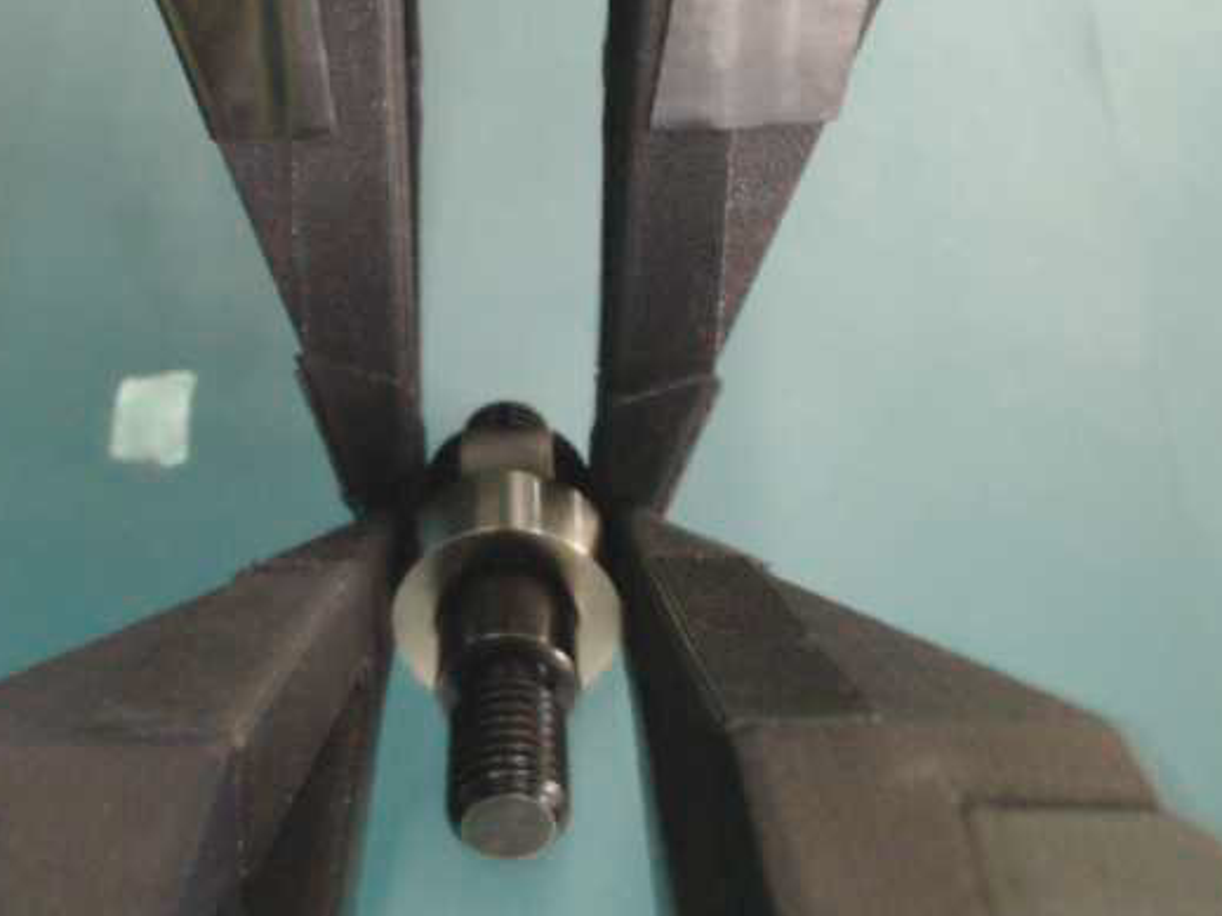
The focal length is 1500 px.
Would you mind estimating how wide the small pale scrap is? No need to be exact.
Just about 13 millimetres.
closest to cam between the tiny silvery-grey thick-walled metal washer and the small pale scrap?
The tiny silvery-grey thick-walled metal washer is the nearer one.
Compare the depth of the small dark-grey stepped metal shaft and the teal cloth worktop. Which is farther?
That would be the teal cloth worktop.
